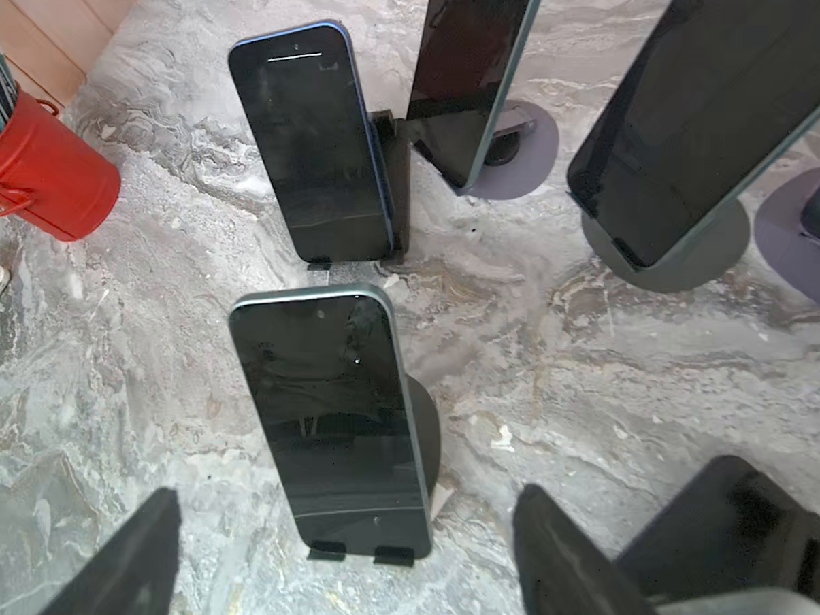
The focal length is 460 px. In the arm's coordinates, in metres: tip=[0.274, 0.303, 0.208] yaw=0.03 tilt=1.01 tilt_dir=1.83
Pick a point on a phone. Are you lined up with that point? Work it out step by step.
Phone: pixel (331, 424)
Spot straight below the gripper: (459, 514)
Error right in the picture ≈ -0.041 m
Error up in the picture ≈ 0.034 m
Picture right, in the arm's axes = (cos(yaw), sin(yaw)) = (cos(0.03), sin(0.03)) = (1.000, 0.030)
Picture up, in the arm's axes = (-sin(yaw), cos(yaw)) = (-0.030, 1.000)
Move = error right · picture right + error up · picture up = -0.041 · (1.000, 0.030) + 0.034 · (-0.030, 1.000) = (-0.042, 0.033) m
Goal = tip + move = (0.274, 0.303) + (-0.042, 0.033) = (0.232, 0.336) m
Distance to move = √((-0.042)² + 0.033²) = 0.053 m
Lined up (within 0.02 m)? 0.053 ≥ 0.02, so no
